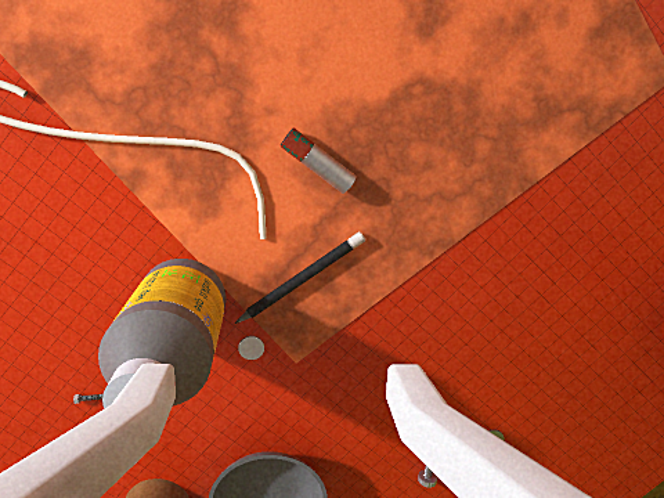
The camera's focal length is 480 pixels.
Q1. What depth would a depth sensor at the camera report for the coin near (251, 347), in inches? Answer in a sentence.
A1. The estimated depth of the coin near (251, 347) from the camera is 13.3 inches.

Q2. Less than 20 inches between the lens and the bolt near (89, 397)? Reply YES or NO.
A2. YES

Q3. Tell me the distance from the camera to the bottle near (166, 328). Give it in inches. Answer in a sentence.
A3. The z-distance from the camera to the bottle near (166, 328) is 9.1 inches.

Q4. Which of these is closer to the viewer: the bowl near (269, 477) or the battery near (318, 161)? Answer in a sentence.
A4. Checking the bowl near (269, 477) against the battery near (318, 161), the one with less depth is the battery.

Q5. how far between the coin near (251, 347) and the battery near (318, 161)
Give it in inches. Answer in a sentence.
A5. In the real scene, the coin near (251, 347) and the battery near (318, 161) are separated by 5.6 inches, point to point.

